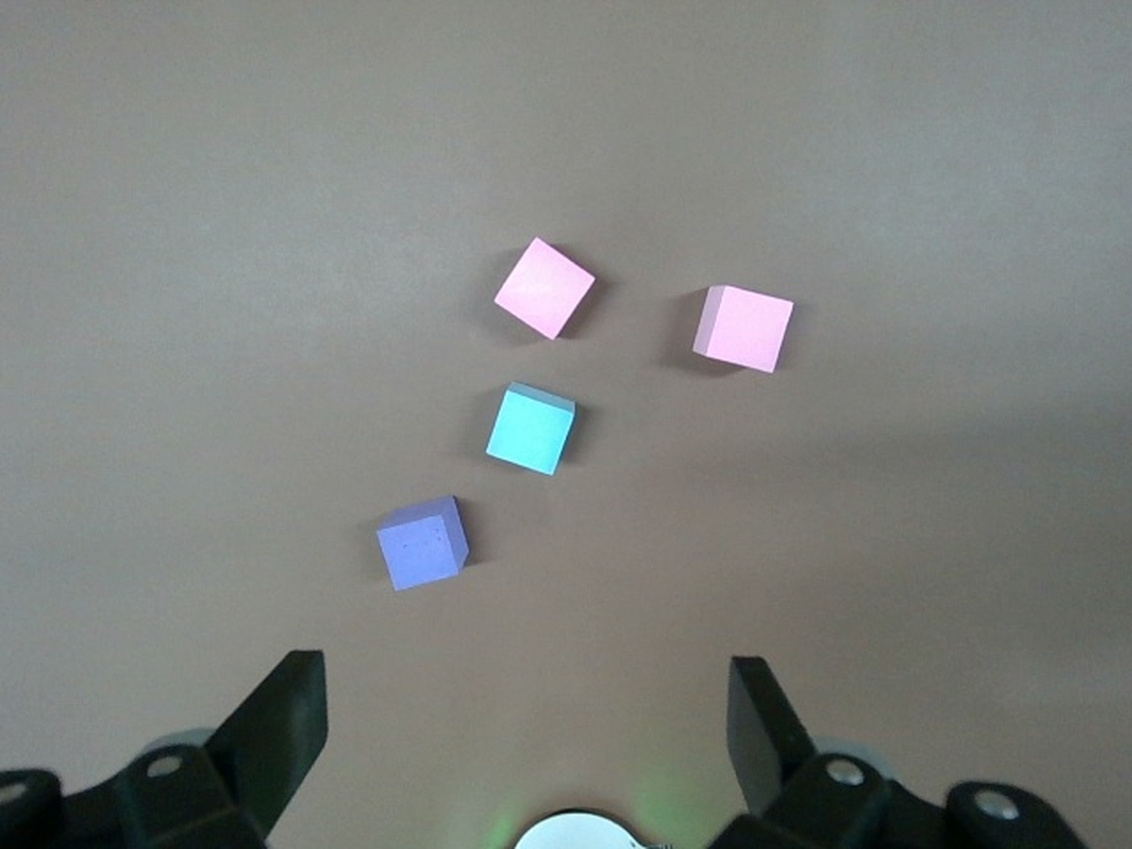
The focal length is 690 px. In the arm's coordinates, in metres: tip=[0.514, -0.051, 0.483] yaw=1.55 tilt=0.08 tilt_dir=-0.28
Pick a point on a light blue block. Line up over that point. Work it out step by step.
Light blue block: pixel (531, 430)
Going straight down, the gripper lands at: (569, 422)
Offset right in the picture ≈ -0.033 m
Offset up in the picture ≈ -0.007 m
Picture right, in the arm's axes = (cos(yaw), sin(yaw)) = (cos(1.55), sin(1.55)) = (0.021, 1.000)
Picture up, in the arm's axes = (-sin(yaw), cos(yaw)) = (-1.000, 0.021)
Move = offset right · picture right + offset up · picture up = -0.033 · (0.021, 1.000) + (-0.007) · (-1.000, 0.021) = (0.006, -0.033) m
Goal = tip + move = (0.514, -0.051) + (0.006, -0.033) = (0.520, -0.084) m
Distance to move = √(0.006² + (-0.033)²) = 0.034 m
Lined up already (within 0.02 m)? 0.034 ≥ 0.02, so no
